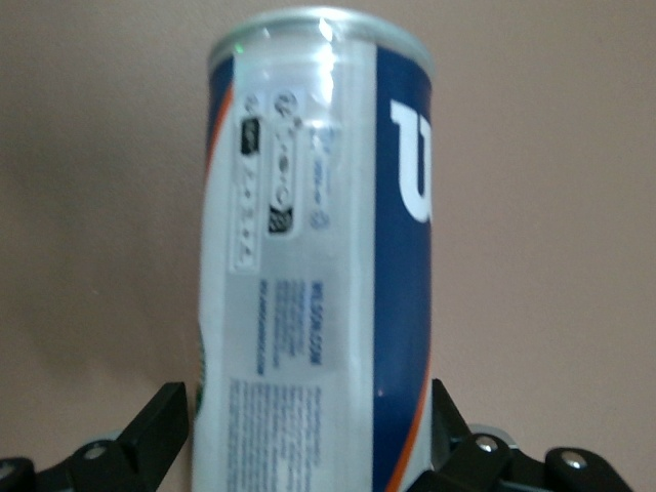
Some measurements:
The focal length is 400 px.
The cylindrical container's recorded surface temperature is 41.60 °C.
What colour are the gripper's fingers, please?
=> Black.
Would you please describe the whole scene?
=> A cylindrical can with a metal rim stands upright between two black gripper fingers. Its label is mostly pale with dark blue and orange areas, small printed text and part of a large white letter. The background is a plain brownish-beige surface.
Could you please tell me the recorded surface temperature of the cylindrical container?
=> The recorded surface temperature of the cylindrical container is 41.60 °C.
For this image, determine the depth of the tennis can located at <317, 205>. (Unit: mm)
=> About 95 millimeters.
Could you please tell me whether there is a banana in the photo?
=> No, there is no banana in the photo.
What is the distance between pixel <239, 215> and the tennis can located at <317, 205>, measured point to point in mm?
=> About 20 millimeters.
